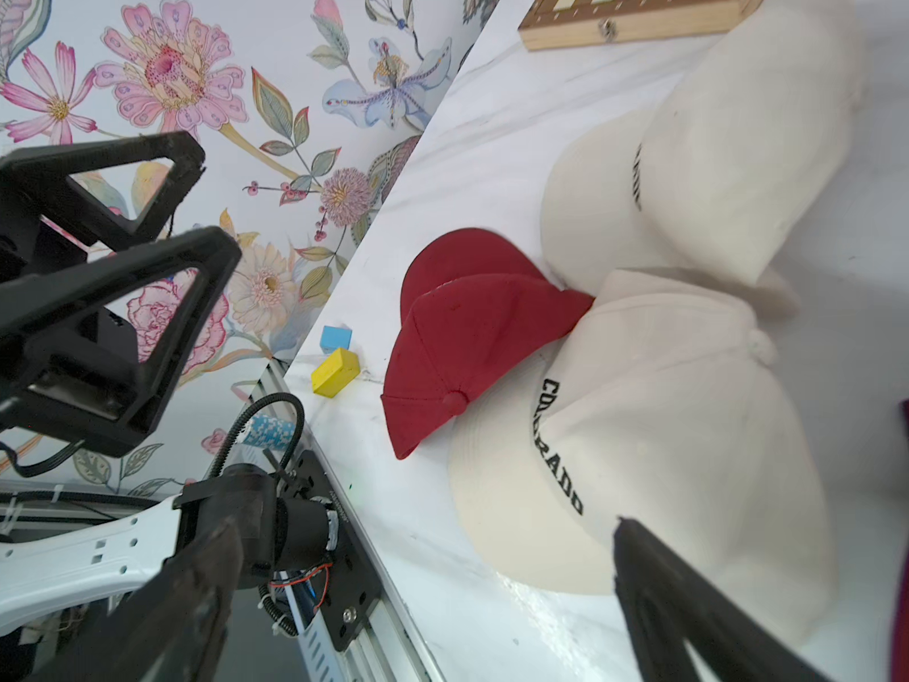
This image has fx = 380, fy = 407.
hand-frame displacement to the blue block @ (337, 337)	Left by 12.5 cm; down by 15.8 cm; forward by 40.1 cm
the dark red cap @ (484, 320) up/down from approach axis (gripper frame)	Down by 3.1 cm
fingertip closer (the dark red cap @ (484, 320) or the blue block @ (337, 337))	The dark red cap
